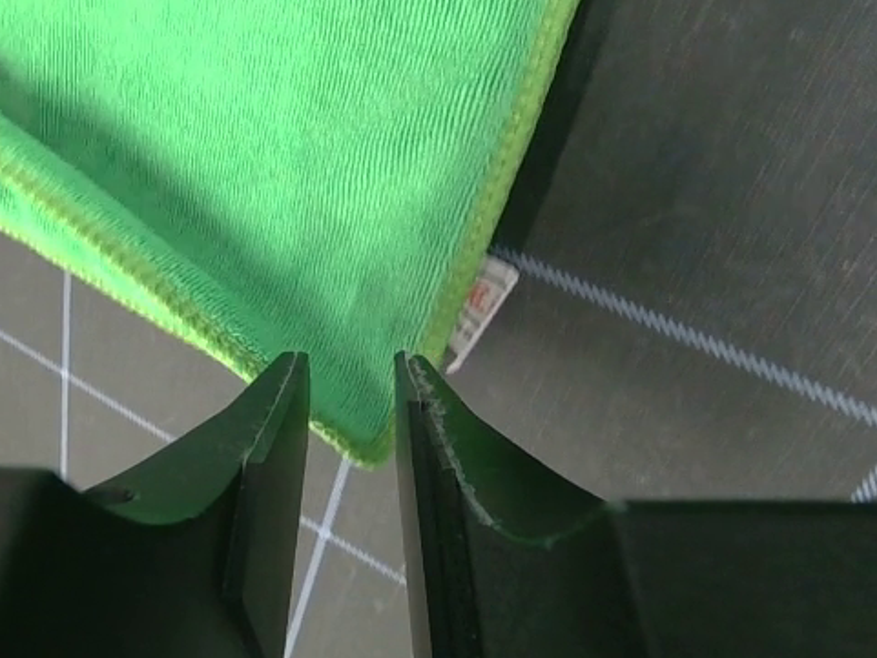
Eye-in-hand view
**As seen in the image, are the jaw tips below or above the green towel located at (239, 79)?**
below

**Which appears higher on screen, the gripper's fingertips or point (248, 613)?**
the gripper's fingertips

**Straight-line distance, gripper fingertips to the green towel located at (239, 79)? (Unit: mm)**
69 millimeters

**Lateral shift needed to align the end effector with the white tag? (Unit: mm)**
33 millimeters to the right

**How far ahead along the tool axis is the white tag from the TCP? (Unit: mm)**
21 millimeters

